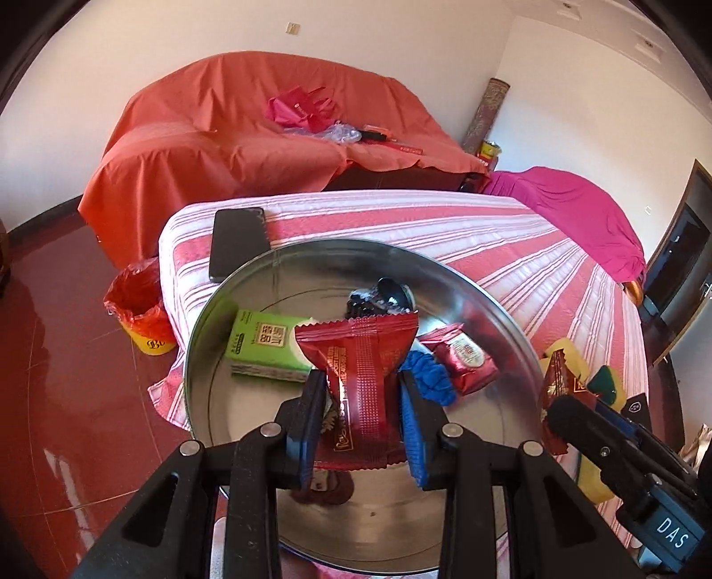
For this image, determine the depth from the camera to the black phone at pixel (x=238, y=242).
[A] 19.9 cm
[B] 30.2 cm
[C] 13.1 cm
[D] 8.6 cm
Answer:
B
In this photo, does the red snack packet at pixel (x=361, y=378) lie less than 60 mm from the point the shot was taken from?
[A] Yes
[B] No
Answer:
B
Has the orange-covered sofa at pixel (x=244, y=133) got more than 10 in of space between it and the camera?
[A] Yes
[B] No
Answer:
A
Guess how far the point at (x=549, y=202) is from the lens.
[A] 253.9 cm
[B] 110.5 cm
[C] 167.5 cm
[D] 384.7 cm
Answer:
C
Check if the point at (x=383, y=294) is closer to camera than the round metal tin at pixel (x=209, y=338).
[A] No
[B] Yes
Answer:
A
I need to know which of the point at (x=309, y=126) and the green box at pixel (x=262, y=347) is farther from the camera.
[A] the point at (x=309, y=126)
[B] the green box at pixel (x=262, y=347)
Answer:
A
